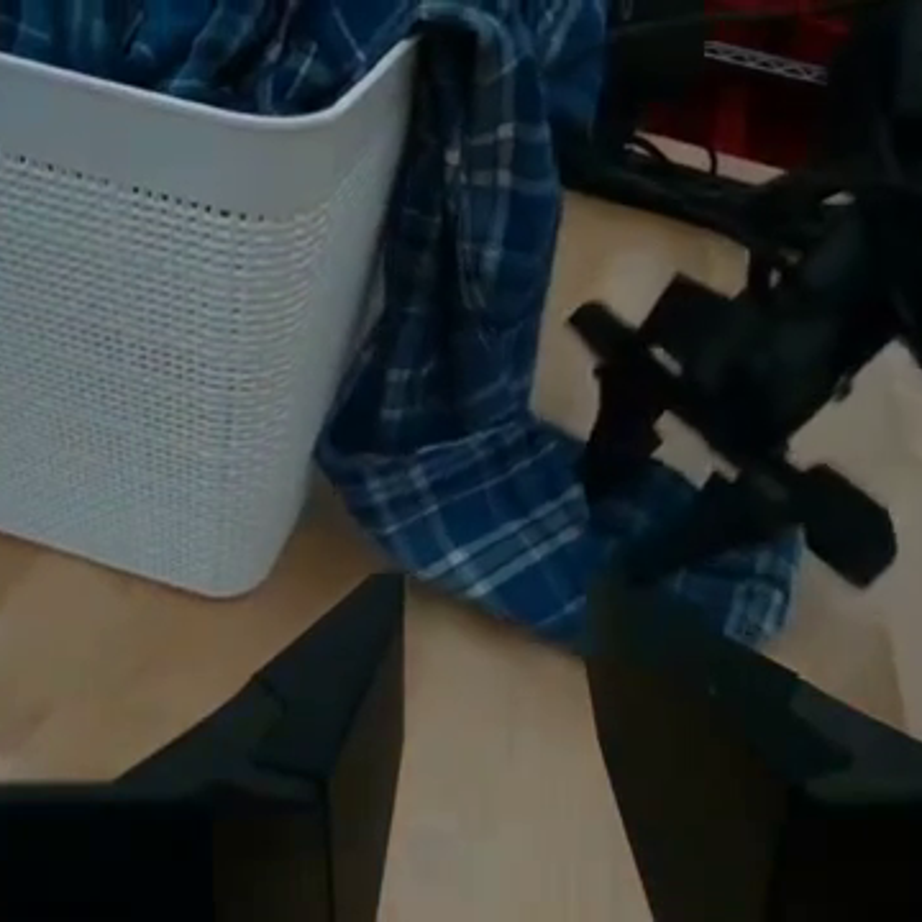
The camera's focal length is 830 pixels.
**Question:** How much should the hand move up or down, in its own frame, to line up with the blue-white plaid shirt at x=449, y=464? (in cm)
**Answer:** Down: 6.7 cm

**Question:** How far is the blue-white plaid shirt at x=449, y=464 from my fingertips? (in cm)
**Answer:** Approximately 25.4 cm

